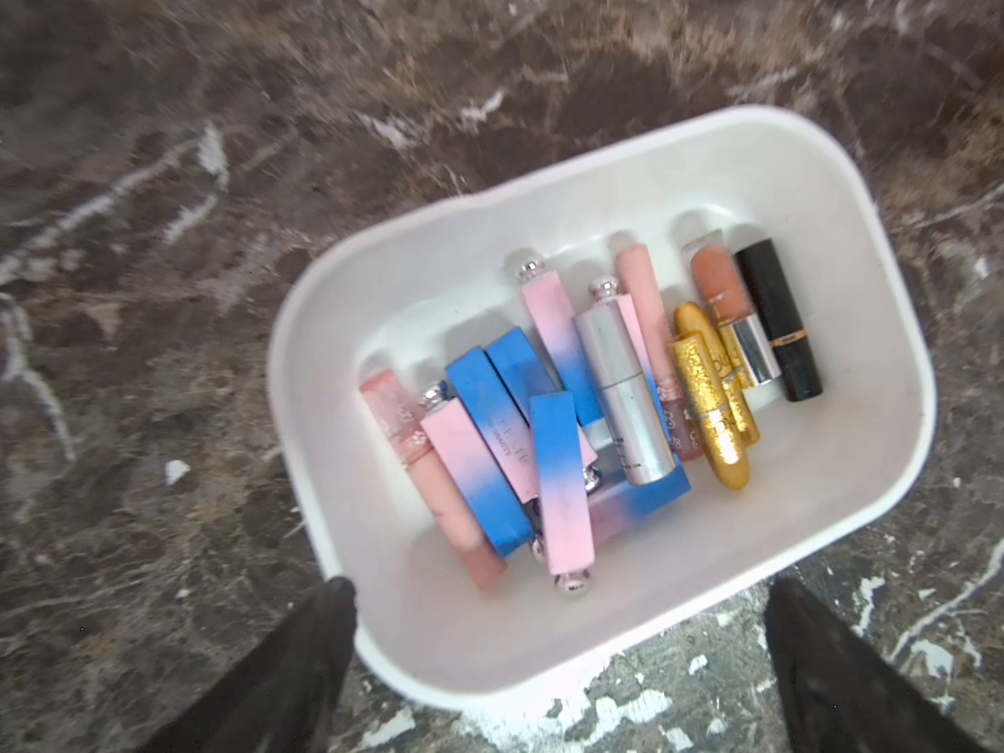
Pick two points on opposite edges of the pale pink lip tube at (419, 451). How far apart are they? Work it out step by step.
Real size: about 10.6 cm
Edges: (376, 376), (495, 582)
Apparent size = sqrt((495 - 376)^2 + (582 - 376)^2) = 238 px
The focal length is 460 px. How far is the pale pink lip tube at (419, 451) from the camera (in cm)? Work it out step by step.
Distance = focal length * real size / apparent size = 460 * 10.6 / 238 = 20.5 cm
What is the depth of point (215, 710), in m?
0.062
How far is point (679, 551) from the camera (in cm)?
20.4
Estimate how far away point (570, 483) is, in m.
0.196
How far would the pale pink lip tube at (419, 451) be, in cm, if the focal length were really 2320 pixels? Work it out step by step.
Distance = focal length * real size / apparent size = 2320 * 10.6 / 238 = 103.3 cm
